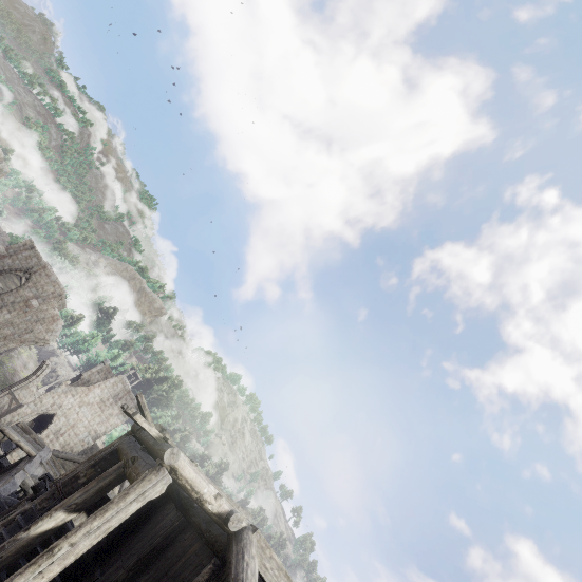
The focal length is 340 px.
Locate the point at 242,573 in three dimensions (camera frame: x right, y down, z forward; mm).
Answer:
(-826, 4841, 5949)

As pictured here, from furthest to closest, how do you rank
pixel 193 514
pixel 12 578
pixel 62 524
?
pixel 193 514 → pixel 62 524 → pixel 12 578

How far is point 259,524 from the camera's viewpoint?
75740 mm

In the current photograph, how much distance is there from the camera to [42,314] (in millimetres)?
31680

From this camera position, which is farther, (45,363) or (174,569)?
(45,363)

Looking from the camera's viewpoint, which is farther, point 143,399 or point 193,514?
point 143,399

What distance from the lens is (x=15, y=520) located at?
824cm

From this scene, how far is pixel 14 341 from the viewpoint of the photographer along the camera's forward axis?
1186 inches

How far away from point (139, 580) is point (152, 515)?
266 cm

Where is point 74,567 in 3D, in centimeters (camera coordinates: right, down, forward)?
(-551, 706, 901)

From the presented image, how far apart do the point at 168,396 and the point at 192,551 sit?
75441mm

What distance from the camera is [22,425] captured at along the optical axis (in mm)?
23733

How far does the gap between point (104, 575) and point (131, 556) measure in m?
0.71

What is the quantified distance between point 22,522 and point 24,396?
27047mm

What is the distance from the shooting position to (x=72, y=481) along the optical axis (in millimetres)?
9389

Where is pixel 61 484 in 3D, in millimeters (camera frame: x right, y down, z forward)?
(-6082, 5132, 9353)

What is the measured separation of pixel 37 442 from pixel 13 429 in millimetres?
2689

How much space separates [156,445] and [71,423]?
30.2 m

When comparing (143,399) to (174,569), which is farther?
(143,399)

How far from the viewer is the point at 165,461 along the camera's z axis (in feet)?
21.4

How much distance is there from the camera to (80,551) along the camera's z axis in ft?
18.7

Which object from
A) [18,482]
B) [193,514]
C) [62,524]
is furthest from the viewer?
[18,482]

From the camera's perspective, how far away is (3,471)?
19.5 meters
